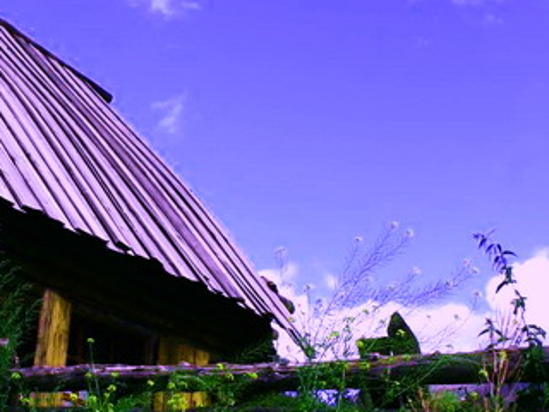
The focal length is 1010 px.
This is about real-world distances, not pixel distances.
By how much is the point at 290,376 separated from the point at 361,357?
0.46 m

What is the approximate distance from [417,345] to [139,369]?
1632 millimetres

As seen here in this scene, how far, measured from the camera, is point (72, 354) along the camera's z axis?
437 inches

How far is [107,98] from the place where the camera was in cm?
1780

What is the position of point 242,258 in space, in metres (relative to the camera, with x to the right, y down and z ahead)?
(-0.47, 0.76, 14.76)

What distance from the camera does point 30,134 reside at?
1040cm

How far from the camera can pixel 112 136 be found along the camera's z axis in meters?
14.2

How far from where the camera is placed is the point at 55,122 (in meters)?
11.9

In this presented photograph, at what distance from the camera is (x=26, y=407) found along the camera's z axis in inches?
244

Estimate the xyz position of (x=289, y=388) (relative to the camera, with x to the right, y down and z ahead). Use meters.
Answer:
(0.08, 1.03, 5.73)

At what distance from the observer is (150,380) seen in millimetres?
5972

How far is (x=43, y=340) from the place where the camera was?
9143 millimetres

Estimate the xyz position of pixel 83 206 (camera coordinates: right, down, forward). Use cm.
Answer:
(-184, 0, 966)

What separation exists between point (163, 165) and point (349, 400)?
1070 cm

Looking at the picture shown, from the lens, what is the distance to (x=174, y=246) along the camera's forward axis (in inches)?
449
